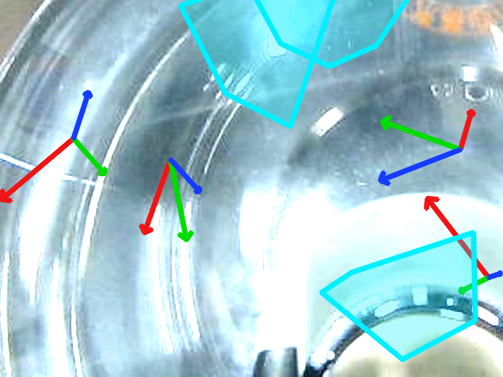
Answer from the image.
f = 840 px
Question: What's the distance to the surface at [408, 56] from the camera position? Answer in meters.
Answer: around 0.229 metres

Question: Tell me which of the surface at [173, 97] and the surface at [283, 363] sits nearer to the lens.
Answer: the surface at [283, 363]

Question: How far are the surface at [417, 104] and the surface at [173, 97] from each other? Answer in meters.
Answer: around 0.069 metres

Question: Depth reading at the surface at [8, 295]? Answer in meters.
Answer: around 0.223 metres

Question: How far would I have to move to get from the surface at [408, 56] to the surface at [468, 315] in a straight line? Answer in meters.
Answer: around 0.104 metres

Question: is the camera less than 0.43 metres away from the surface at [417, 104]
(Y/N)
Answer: Y

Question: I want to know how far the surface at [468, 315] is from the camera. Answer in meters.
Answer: around 0.143 metres

